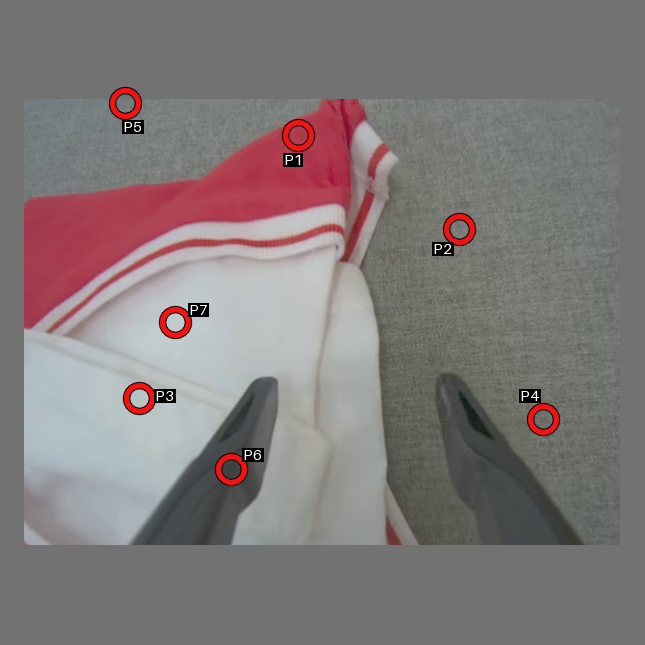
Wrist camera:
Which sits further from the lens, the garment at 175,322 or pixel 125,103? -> pixel 125,103
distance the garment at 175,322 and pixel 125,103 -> 13.3 cm
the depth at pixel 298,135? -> 15.1 cm
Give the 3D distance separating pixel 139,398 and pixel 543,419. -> 12.7 cm
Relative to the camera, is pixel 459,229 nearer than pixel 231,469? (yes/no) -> no
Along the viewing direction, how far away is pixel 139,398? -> 13.0 cm
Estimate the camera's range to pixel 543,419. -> 11.5 cm
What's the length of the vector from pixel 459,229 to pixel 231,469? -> 11.3 cm
